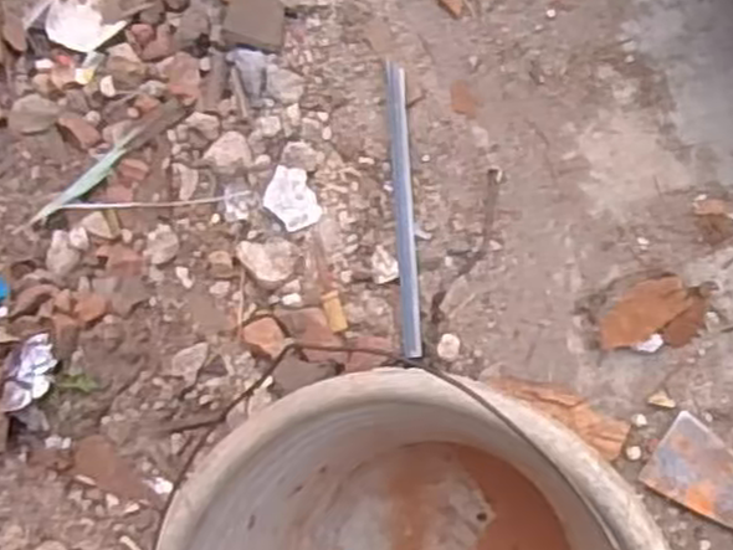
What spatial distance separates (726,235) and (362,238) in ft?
0.729

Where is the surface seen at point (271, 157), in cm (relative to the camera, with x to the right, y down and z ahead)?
(-5.9, -7.6, 58.5)

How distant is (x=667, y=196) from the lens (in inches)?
21.17

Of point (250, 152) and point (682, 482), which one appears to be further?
point (250, 152)

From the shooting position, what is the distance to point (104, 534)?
0.595m

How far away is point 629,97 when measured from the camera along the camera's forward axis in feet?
1.784

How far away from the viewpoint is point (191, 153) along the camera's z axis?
1.945ft

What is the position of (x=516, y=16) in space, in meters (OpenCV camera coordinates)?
(0.094, -0.162, 0.558)

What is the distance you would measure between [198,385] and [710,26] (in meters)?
0.387

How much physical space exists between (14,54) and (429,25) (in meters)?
0.275

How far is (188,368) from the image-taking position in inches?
23.29

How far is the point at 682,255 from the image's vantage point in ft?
1.755

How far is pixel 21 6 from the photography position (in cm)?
62.5

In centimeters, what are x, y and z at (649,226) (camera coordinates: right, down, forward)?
(17.1, -3.0, 53.9)

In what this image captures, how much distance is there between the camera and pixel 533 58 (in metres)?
0.556

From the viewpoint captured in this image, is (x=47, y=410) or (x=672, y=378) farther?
(x=47, y=410)

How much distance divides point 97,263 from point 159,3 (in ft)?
0.573

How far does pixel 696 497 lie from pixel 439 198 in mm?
236

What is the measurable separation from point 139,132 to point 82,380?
0.163 meters

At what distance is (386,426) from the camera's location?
0.560 metres
